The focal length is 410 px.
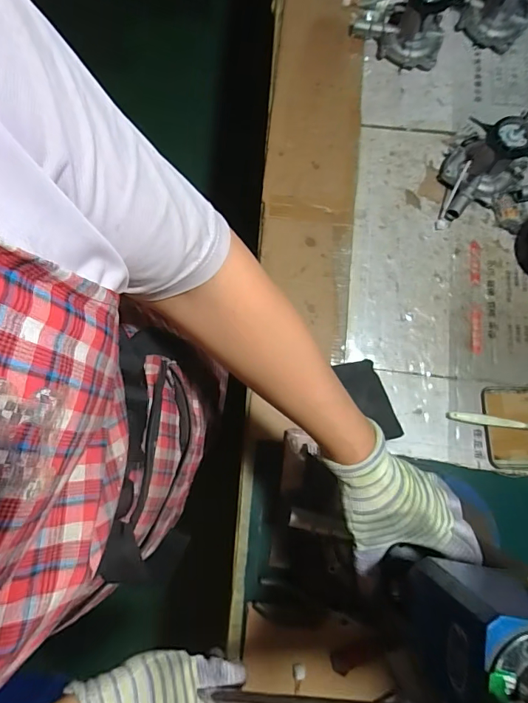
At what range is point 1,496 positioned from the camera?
15.5cm

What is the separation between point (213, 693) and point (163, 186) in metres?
0.392

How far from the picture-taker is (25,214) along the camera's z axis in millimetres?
144

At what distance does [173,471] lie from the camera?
14.13 inches

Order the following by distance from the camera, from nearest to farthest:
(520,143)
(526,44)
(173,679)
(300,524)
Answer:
(173,679), (300,524), (520,143), (526,44)

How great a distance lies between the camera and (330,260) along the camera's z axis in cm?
66.0

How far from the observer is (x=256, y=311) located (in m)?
0.288

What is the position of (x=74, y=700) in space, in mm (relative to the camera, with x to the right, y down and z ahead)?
(-141, 258, 313)

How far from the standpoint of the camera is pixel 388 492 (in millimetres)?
366

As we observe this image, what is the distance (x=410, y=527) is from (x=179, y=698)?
228 millimetres

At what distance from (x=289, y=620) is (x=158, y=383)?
41.8cm

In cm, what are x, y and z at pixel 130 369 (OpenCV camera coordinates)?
(-11.0, 1.4, 33.2)

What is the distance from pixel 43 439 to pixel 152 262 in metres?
0.112

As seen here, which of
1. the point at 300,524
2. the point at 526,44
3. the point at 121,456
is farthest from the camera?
the point at 526,44

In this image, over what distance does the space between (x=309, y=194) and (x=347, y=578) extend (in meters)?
0.560

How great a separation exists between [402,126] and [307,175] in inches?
7.63

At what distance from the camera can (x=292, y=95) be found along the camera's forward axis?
717 mm

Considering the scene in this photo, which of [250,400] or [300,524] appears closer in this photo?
[300,524]

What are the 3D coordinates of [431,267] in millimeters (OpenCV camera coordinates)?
(268, -137, 665)

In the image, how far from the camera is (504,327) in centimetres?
65.6

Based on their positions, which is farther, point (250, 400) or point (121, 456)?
point (250, 400)

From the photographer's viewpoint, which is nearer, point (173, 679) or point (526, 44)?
point (173, 679)

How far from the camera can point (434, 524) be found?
1.227 feet
